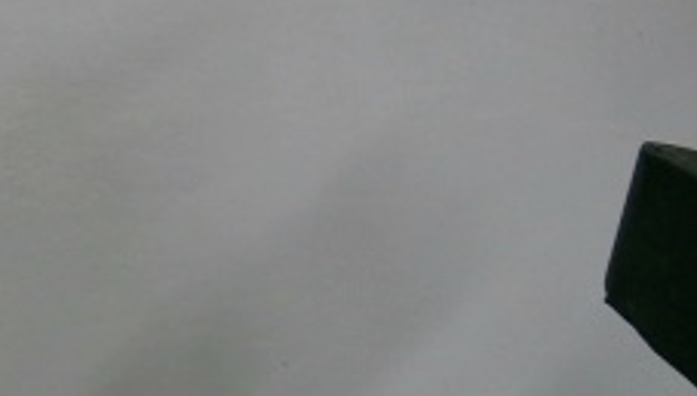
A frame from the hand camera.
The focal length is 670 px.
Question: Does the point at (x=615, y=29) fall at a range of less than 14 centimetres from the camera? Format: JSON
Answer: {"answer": false}

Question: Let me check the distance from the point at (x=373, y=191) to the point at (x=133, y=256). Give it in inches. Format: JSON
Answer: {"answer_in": 2.5}

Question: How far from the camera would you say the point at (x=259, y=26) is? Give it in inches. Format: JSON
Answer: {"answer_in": 7.5}

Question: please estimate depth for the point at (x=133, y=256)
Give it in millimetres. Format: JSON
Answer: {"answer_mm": 155}

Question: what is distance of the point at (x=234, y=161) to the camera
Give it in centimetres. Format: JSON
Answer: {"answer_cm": 17.1}

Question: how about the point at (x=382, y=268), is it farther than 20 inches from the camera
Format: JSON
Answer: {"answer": false}

